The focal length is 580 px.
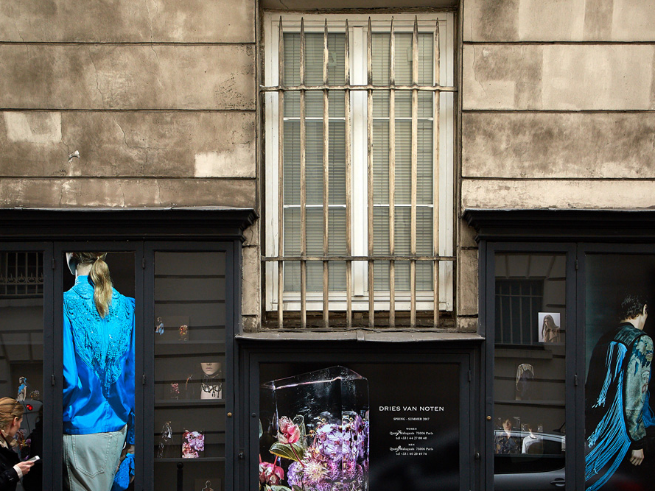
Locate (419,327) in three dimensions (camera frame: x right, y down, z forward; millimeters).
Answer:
(963, 856, 6090)

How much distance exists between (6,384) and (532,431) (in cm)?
513

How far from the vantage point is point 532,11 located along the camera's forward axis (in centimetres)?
586

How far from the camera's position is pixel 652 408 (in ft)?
18.3

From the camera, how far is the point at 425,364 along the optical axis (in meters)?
5.65

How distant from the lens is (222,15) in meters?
5.90

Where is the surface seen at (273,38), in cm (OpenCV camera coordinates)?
(-57, -220, 621)

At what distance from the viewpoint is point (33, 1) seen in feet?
19.3

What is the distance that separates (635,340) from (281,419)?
11.5ft

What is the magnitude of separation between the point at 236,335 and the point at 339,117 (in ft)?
8.21

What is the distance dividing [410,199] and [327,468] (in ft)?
9.31

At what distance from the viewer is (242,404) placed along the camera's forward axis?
5658 mm

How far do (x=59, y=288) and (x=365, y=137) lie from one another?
3.42 meters

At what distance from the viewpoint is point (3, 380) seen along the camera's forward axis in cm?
565

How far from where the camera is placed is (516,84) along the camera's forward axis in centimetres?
585

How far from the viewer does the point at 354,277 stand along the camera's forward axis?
6131 millimetres

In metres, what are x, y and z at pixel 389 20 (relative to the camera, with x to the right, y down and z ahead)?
(0.66, -2.39, 6.21)

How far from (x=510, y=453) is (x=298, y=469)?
6.76 feet
